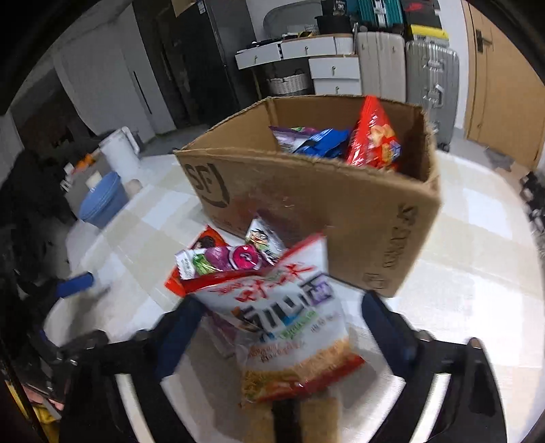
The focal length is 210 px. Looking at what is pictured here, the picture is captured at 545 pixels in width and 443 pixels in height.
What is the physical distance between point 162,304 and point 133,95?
356.0cm

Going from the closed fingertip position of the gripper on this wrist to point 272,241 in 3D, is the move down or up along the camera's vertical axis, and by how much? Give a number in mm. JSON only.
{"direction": "up", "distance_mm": 33}

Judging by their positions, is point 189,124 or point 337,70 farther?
point 189,124

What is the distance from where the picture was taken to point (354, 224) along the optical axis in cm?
10.5

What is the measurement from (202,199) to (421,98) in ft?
4.80

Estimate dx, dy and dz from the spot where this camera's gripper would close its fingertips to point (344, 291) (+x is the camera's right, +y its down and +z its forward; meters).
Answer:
(0.050, 0.008, 0.030)

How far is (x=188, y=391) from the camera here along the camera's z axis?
0.402 ft

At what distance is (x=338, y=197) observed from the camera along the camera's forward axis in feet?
0.32

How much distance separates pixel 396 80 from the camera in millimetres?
896

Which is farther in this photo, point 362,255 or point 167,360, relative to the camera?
point 362,255

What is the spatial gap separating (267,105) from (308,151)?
0.462 ft

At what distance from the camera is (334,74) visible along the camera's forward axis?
1094mm

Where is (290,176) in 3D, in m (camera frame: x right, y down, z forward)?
(0.005, -0.031, 0.106)

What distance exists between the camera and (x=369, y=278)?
136 millimetres

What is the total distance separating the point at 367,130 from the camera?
0.12 metres

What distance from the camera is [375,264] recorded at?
0.396ft

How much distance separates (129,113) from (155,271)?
3499mm

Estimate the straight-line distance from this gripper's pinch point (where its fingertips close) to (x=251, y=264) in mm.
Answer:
28

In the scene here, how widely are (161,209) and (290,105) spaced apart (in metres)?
0.26

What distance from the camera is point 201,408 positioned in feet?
0.37

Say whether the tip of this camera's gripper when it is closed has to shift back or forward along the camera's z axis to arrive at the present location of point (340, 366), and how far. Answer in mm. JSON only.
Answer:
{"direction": "back", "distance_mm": 36}

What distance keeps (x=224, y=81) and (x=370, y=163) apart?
2006 millimetres

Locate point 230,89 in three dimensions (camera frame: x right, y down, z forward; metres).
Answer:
(-0.459, -1.340, 1.523)

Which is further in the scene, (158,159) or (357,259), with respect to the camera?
(158,159)

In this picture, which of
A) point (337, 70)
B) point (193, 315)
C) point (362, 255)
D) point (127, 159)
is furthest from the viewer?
point (337, 70)

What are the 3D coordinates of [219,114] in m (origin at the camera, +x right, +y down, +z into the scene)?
(-0.636, -1.272, 1.854)

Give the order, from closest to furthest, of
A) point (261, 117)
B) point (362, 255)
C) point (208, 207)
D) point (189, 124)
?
point (362, 255) < point (208, 207) < point (261, 117) < point (189, 124)
